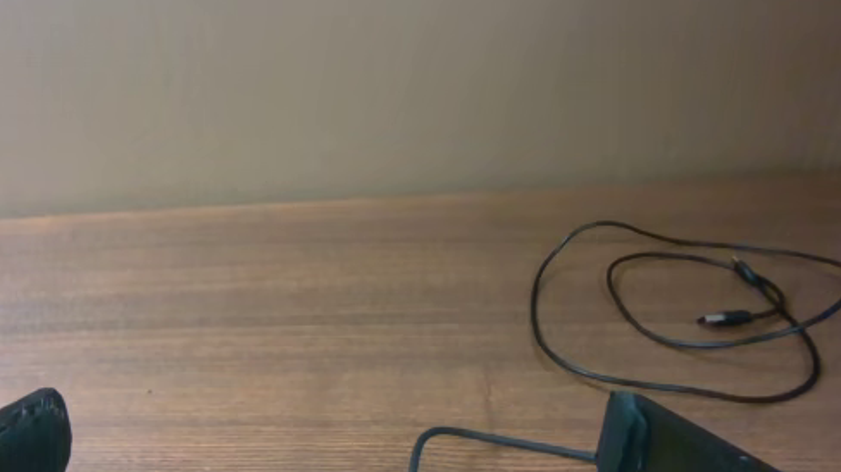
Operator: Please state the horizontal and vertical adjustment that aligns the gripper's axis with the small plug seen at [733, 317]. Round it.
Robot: It's 27cm right and 15cm down in the gripper's frame.
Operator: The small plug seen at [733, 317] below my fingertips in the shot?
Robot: No.
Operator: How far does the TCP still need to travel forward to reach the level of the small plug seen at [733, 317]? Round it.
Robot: Looks like 25cm.
